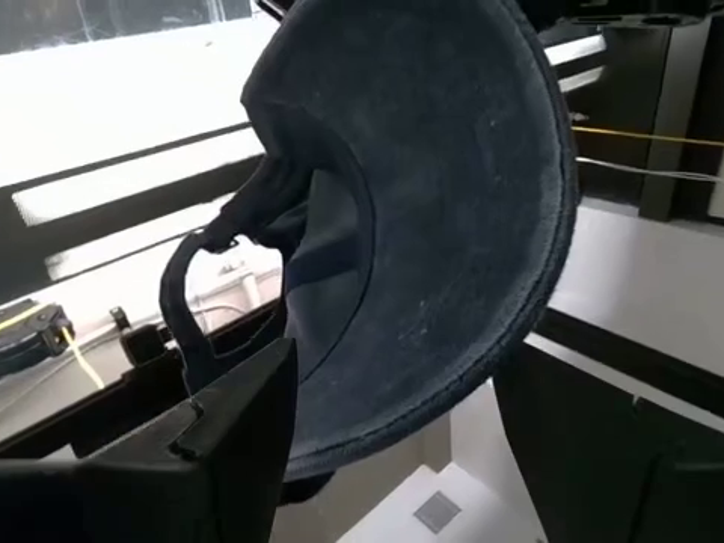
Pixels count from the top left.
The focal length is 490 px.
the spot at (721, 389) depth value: 0.527 m
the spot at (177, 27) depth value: 1.150 m
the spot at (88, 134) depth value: 0.986 m
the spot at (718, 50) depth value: 2.690 m
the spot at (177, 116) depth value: 1.103 m
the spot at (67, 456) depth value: 0.588 m
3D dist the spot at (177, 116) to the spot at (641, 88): 2.937 m
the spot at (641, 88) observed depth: 2.976 m
